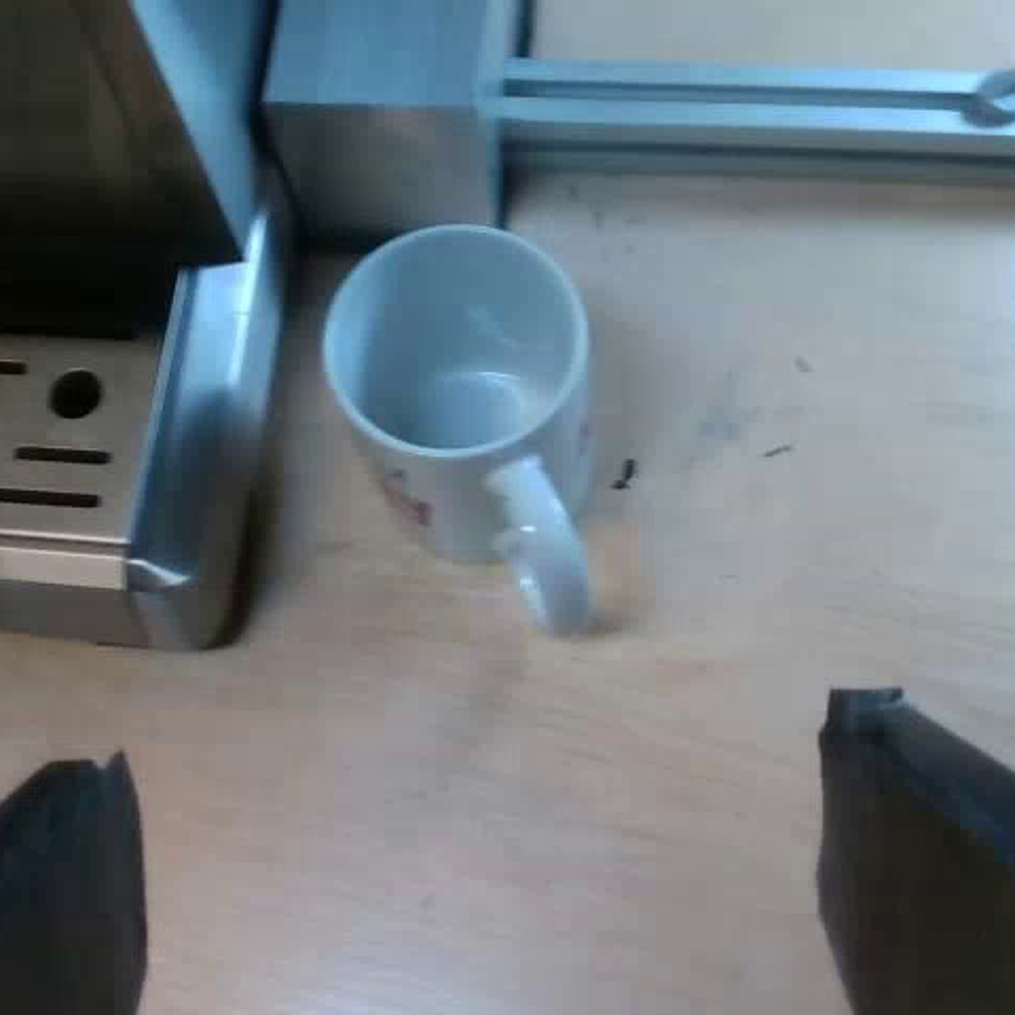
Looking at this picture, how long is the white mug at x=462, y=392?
~0.116 meters
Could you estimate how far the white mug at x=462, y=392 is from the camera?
~0.479 meters
